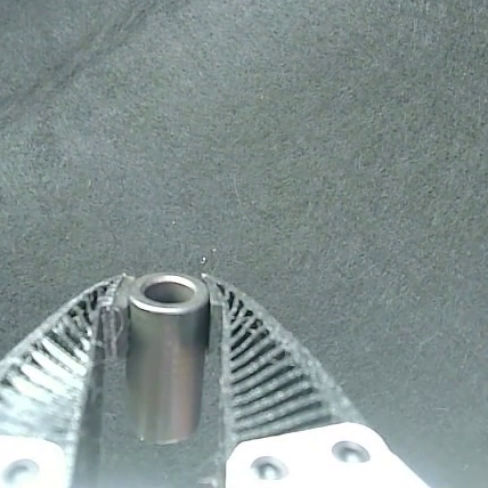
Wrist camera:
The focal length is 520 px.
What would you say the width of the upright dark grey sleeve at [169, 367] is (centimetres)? 1.9 centimetres
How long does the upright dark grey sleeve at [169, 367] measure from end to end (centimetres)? 4.2 centimetres
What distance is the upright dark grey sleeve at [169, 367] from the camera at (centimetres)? 12.1 centimetres
